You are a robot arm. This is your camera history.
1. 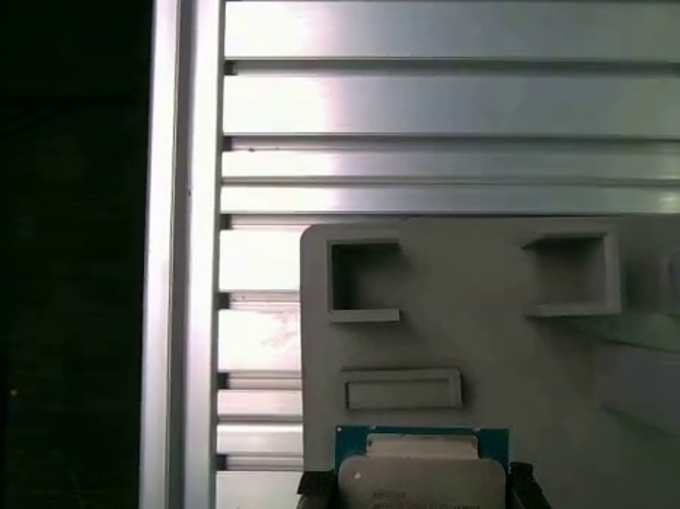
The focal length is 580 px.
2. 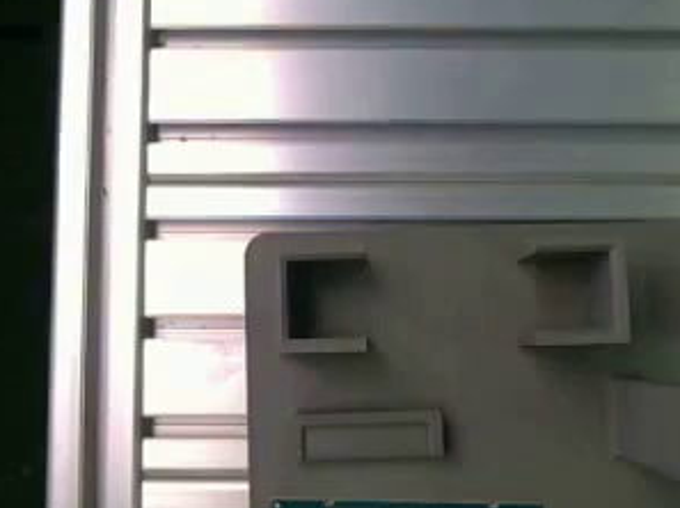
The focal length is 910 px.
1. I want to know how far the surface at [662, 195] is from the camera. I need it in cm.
Close to 37.1 cm.
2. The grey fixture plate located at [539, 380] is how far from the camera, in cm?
That's 35.8 cm.
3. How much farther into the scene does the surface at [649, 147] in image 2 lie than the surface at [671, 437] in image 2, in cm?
It's 8.0 cm farther away.
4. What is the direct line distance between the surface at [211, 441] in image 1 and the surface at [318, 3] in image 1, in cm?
I get 22.9 cm.
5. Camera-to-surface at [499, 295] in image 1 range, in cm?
Close to 27.6 cm.
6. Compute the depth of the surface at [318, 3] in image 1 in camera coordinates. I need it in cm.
That's 30.3 cm.
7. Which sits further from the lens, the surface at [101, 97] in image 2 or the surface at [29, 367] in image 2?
The surface at [29, 367] in image 2 lies farther out.
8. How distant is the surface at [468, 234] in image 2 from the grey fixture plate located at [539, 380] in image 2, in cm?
Best guess: 6.4 cm.
